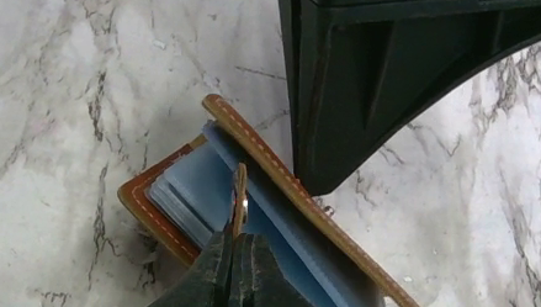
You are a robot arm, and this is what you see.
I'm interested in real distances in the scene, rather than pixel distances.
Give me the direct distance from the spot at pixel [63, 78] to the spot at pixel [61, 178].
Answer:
42mm
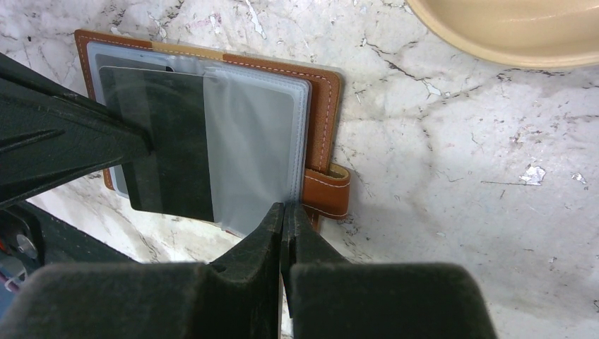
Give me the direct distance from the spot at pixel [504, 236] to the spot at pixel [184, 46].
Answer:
171mm
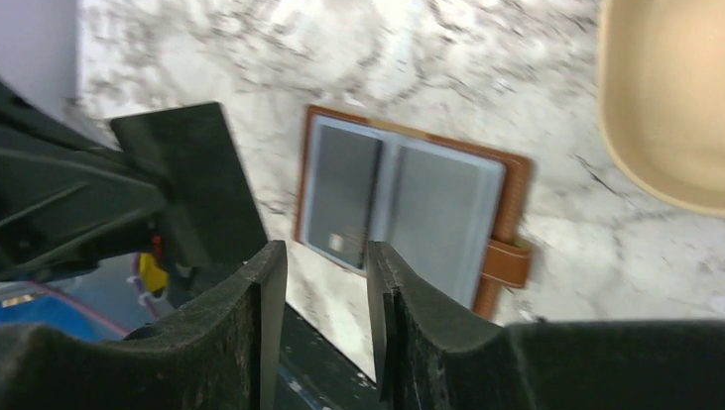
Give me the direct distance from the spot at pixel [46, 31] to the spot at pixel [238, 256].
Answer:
571mm
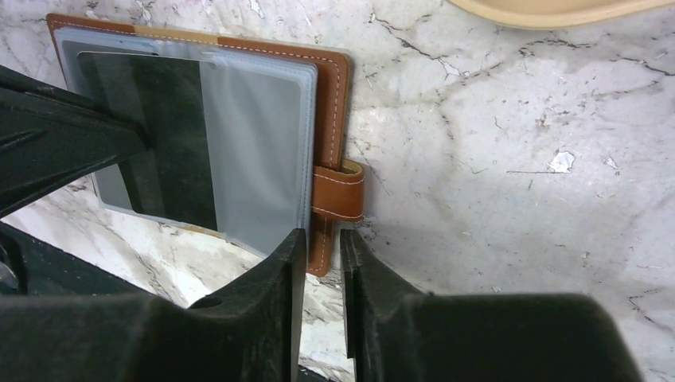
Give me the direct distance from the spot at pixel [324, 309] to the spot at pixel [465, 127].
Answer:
120mm
